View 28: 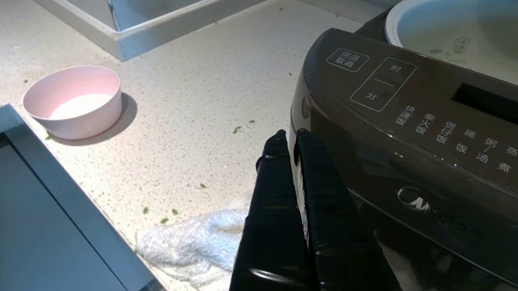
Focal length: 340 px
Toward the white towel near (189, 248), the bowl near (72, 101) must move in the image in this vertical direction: down.
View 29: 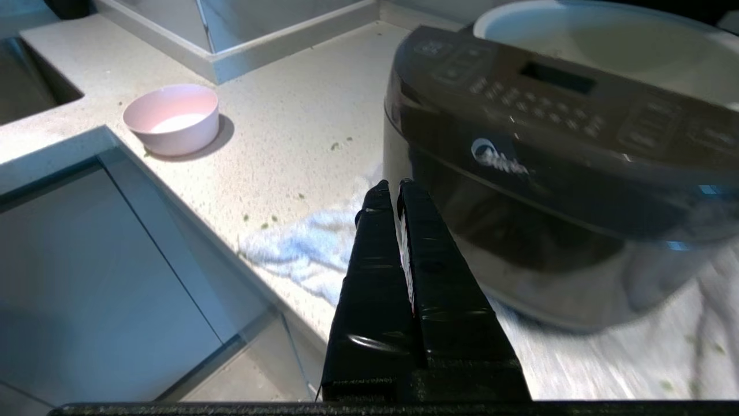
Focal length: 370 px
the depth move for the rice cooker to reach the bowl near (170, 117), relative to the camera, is farther
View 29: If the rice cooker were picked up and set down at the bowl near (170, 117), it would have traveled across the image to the left.
